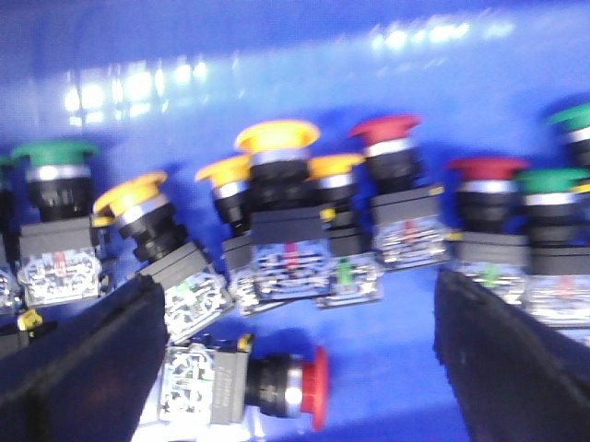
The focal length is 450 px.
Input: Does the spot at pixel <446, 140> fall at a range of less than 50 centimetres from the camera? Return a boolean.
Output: true
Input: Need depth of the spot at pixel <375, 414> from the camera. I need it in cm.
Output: roughly 24.3 centimetres
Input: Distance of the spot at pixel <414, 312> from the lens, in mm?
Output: roughly 247 millimetres
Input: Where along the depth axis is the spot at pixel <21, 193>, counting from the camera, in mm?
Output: roughly 225 millimetres
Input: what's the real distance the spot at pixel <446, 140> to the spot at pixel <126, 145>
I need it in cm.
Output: roughly 17.4 centimetres
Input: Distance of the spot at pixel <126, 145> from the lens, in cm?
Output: roughly 24.3 centimetres
